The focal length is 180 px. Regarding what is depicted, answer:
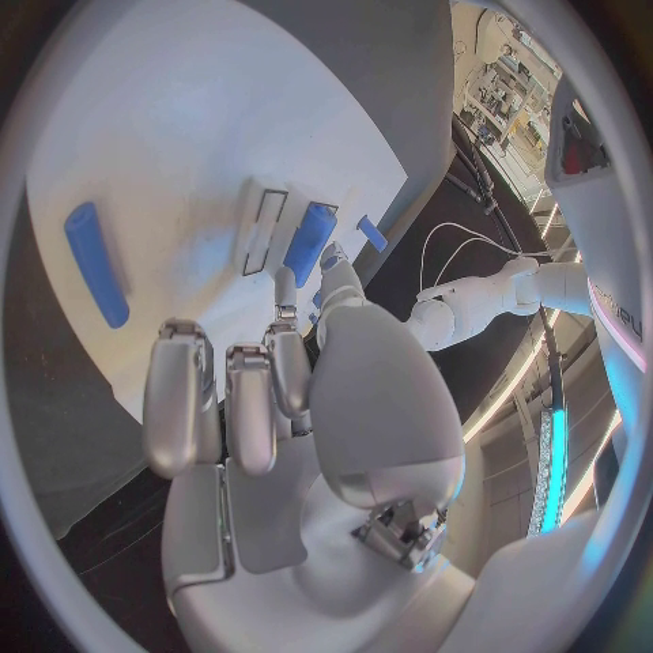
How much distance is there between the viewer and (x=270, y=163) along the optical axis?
8.9 cm

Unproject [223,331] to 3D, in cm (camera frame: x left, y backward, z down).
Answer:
(9.7, -17.2, 0.5)

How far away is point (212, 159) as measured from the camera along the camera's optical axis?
64 mm

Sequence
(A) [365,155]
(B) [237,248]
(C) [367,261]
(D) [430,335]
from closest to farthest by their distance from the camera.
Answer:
(B) [237,248], (A) [365,155], (D) [430,335], (C) [367,261]

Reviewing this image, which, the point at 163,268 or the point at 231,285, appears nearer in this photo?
the point at 163,268

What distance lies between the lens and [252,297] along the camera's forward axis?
173mm

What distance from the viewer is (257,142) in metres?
0.074

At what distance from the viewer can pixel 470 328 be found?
0.316 meters

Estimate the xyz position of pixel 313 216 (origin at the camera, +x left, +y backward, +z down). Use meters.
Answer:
(0.004, -0.119, -0.060)

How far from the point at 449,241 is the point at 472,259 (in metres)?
0.106

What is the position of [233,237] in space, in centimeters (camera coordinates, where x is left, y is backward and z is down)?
(5.6, -10.7, -4.6)

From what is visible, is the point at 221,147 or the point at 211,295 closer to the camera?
the point at 221,147

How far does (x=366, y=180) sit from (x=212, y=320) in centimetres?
19.3

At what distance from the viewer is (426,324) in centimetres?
32.2

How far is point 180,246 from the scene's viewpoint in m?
0.080

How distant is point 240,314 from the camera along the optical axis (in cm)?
17.7

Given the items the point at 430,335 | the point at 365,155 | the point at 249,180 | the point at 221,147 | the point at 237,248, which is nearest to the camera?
the point at 221,147

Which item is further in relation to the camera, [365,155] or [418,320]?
[418,320]

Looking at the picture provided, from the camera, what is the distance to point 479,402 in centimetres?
82.9

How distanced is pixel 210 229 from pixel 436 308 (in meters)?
0.374

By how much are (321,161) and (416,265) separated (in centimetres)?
66.9

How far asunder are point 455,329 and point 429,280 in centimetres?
38.0

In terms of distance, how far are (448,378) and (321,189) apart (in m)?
1.104
